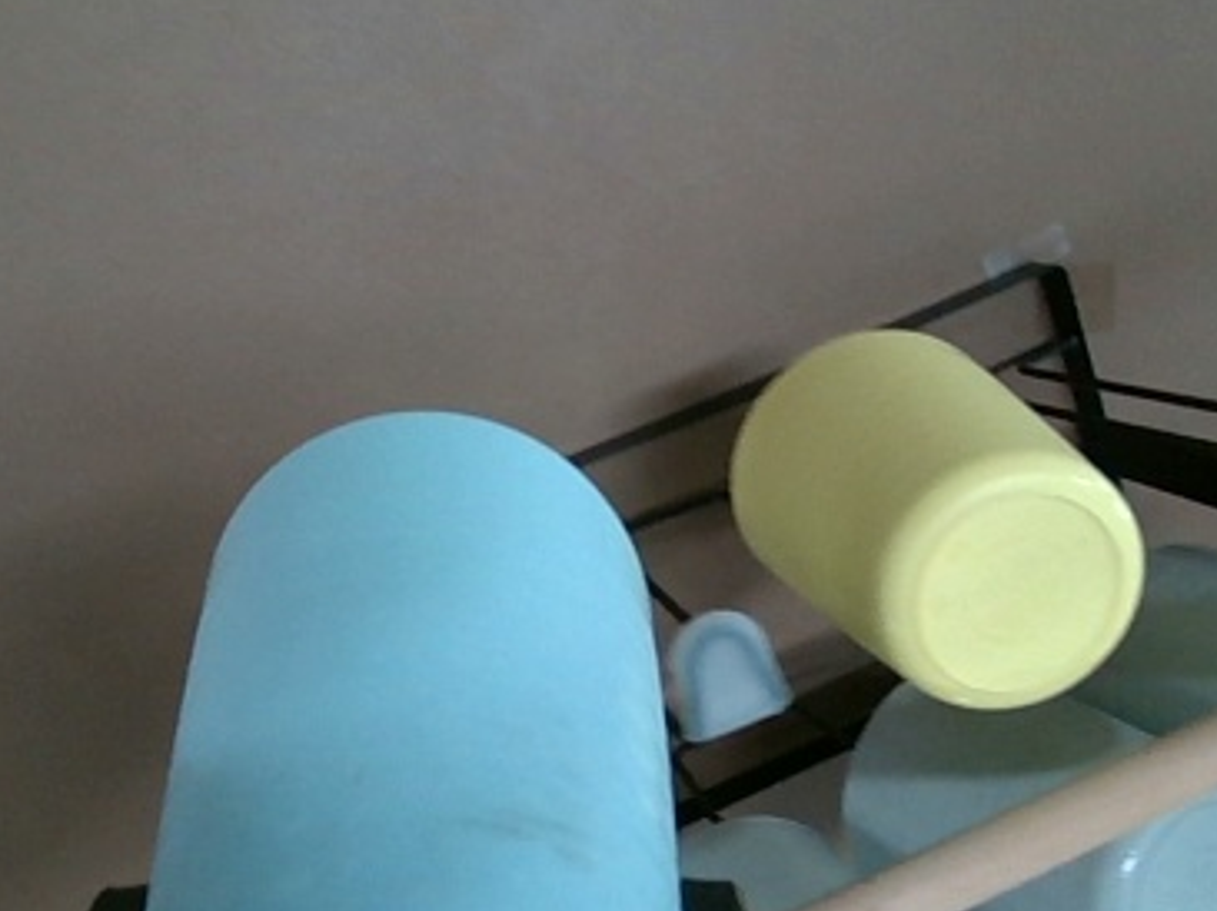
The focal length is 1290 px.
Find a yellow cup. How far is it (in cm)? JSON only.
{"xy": [902, 490], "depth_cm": 26.5}
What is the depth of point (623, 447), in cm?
40.3
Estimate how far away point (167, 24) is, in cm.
35.5
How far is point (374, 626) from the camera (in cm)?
15.6
